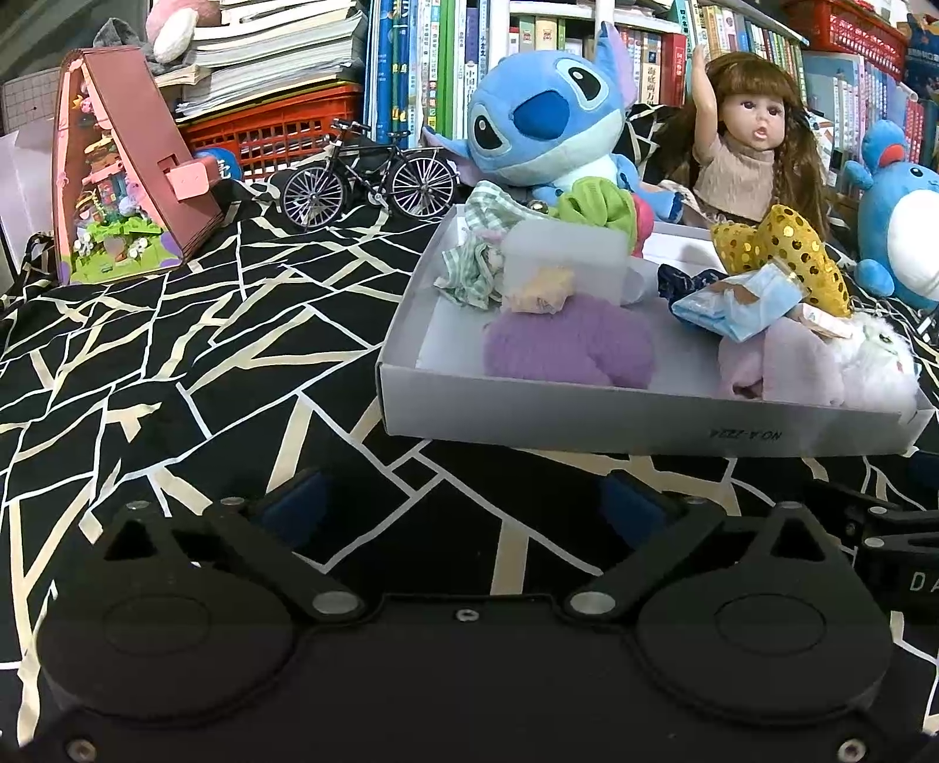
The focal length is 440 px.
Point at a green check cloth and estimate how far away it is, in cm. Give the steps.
Pixel: (474, 263)
Edge pixels: (457, 302), (511, 197)
Size in pixels = sqrt((511 - 457)**2 + (302 - 197)**2) = 118 px
True size ~ 7.1 cm
Depth = focal length * true size / size in pixels = 440 * 7.1 / 118 = 26.5 cm
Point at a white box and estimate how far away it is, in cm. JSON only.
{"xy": [435, 393], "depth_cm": 16.1}
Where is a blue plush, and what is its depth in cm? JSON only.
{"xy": [546, 117], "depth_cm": 30.7}
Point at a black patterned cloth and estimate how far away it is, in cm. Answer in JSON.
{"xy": [187, 388], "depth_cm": 19.8}
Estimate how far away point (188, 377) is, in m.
0.204
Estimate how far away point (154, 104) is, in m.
0.300
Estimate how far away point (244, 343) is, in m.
0.231
